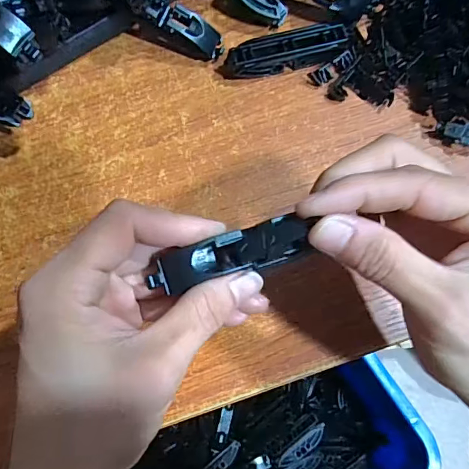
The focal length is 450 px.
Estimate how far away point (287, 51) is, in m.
0.28
